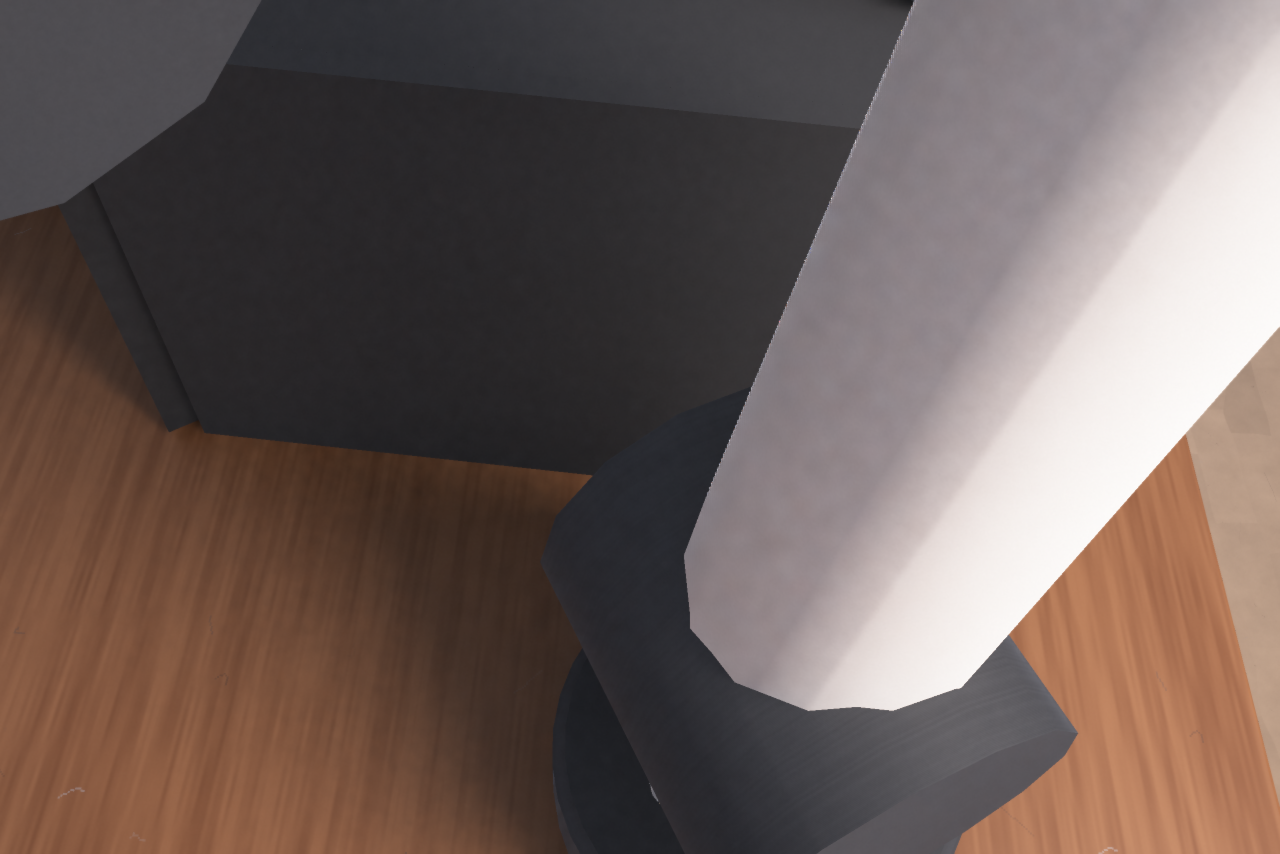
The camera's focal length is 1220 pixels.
The distance between the lens and the surface at (298, 617) is 44 centimetres.
The distance between the lens and the surface at (578, 423) is 45 centimetres.
The distance between the lens and the surface at (286, 389) is 45 centimetres.
The distance between the lens and the surface at (587, 421) is 45 centimetres.
The distance between the lens and the surface at (595, 747) is 38 centimetres.
The distance between the lens and the surface at (183, 205) is 37 centimetres.
